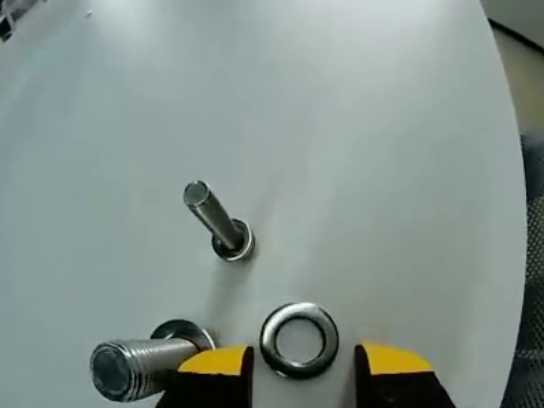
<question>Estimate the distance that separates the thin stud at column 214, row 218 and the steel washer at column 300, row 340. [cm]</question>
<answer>7.0 centimetres</answer>
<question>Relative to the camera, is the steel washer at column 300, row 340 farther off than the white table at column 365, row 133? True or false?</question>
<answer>false</answer>
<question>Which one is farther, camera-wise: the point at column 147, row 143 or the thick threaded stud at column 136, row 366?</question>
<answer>the point at column 147, row 143</answer>
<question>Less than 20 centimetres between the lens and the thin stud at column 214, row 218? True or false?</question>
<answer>true</answer>
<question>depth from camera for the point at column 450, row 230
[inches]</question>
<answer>5.3 inches</answer>
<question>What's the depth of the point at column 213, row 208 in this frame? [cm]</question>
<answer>9.6 centimetres</answer>
